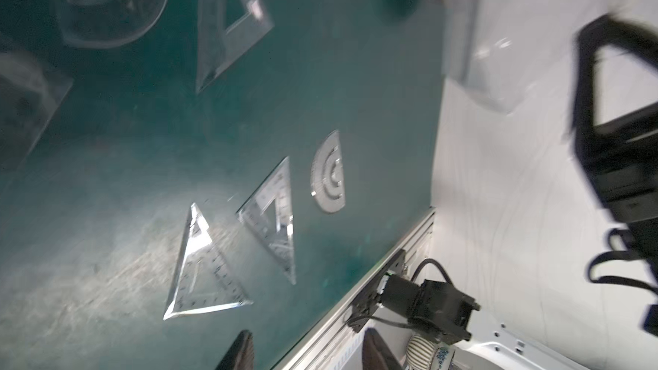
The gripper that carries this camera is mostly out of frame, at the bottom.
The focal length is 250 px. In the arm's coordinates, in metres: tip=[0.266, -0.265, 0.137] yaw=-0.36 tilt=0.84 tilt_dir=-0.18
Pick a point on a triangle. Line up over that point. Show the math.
Triangle: pixel (274, 233)
Where the gripper would land: (170, 240)
Offset right in the image ≈ 0.093 m
Offset up in the image ≈ -0.027 m, ignoring height (the point only appears above the landing spot because of the viewpoint)
Image right, in the arm's axes = (cos(yaw), sin(yaw)) = (cos(-0.36), sin(-0.36)) = (0.936, -0.352)
Image up, in the arm's axes = (-sin(yaw), cos(yaw)) = (0.352, 0.936)
Move = offset right · image right + offset up · image up = 0.093 · (0.936, -0.352) + (-0.027) · (0.352, 0.936) = (0.078, -0.058) m
Goal = tip + move = (0.266, -0.265) + (0.078, -0.058) = (0.344, -0.323) m
Distance to move = √(0.078² + (-0.058)²) = 0.097 m
Already lined up (within 0.02 m)? 0.097 ≥ 0.02, so no
